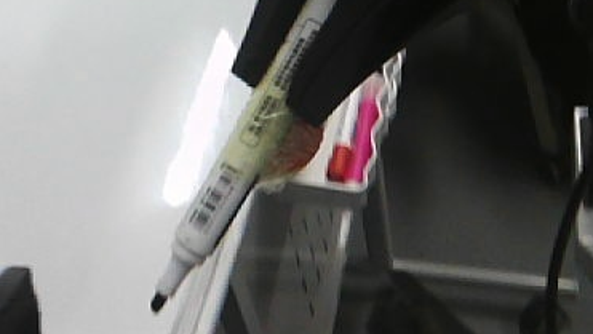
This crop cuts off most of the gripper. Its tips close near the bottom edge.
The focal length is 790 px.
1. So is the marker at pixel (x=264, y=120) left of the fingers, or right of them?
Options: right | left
right
